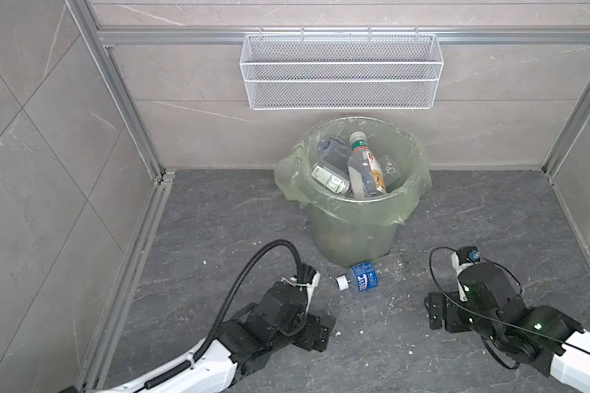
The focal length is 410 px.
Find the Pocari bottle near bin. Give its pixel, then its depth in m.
(365, 276), 0.938 m
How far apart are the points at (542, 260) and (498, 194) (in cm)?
22.4
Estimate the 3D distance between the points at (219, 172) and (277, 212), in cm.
23.6
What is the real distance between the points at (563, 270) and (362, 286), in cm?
51.2
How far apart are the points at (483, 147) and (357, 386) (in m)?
0.750
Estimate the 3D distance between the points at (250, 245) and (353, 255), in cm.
27.3
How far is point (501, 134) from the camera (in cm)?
117.6
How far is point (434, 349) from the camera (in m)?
0.892
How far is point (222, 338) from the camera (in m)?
0.598
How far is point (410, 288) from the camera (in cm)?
98.8
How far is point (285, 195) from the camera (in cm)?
89.6
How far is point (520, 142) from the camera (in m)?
1.203
